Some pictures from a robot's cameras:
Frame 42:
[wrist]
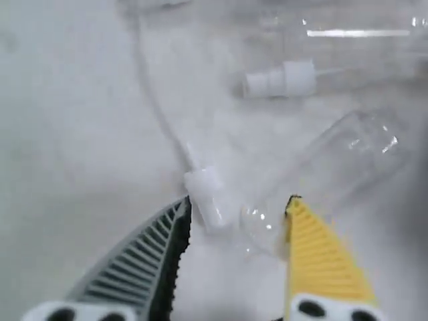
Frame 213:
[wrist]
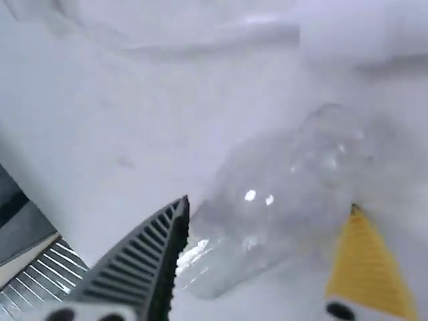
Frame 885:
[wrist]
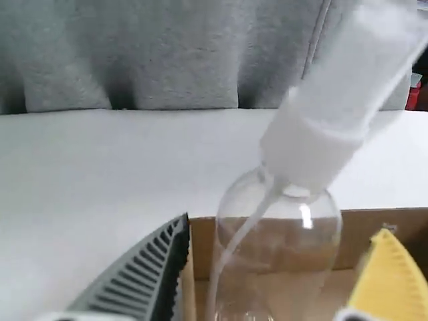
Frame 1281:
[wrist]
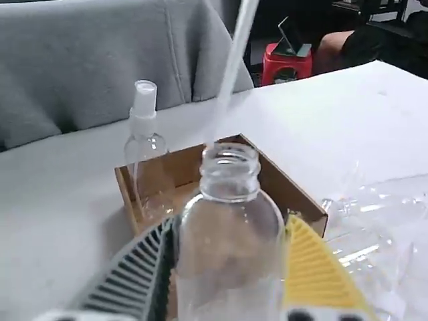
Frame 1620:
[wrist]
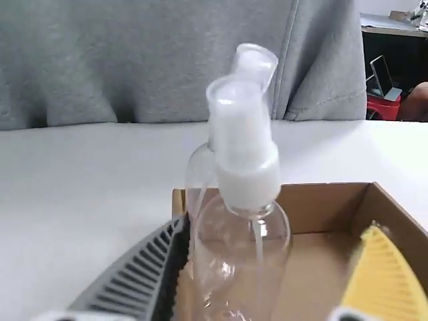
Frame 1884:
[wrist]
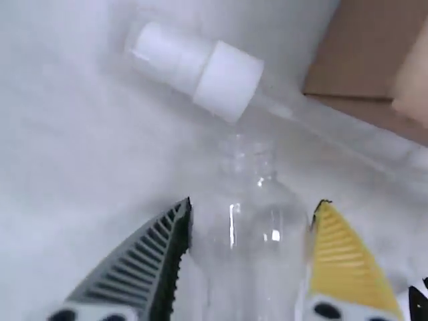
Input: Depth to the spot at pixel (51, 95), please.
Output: 11.5 centimetres.
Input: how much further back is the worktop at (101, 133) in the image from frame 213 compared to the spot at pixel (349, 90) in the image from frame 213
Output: 10.9 centimetres.
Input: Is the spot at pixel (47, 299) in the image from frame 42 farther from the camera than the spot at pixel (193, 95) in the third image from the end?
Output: No.
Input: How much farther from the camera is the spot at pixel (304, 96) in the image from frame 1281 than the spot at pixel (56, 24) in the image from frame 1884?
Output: 46.7 centimetres.
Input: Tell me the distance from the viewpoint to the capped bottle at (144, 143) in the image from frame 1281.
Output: 27.1 centimetres.
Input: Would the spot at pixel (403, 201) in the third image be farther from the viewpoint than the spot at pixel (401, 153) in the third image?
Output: No.
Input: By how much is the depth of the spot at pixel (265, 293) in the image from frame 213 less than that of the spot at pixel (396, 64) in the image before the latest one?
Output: 146.9 centimetres.
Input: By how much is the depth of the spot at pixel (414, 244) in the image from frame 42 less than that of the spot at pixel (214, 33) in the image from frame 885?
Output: 7.8 centimetres.
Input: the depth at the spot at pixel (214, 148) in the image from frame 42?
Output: 20.7 centimetres.
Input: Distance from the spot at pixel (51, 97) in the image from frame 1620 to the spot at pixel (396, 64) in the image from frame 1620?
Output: 185.3 centimetres.
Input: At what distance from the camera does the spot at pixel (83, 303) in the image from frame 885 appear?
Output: 7.7 centimetres.
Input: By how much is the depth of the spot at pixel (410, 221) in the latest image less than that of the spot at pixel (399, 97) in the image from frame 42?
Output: 4.7 centimetres.
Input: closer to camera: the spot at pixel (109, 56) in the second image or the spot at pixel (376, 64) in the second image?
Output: The spot at pixel (376, 64) in the second image.
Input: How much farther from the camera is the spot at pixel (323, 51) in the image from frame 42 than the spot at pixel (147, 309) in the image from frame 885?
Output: 12.5 centimetres.
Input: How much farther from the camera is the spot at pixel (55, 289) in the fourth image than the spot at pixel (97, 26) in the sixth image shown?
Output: 16.5 centimetres.
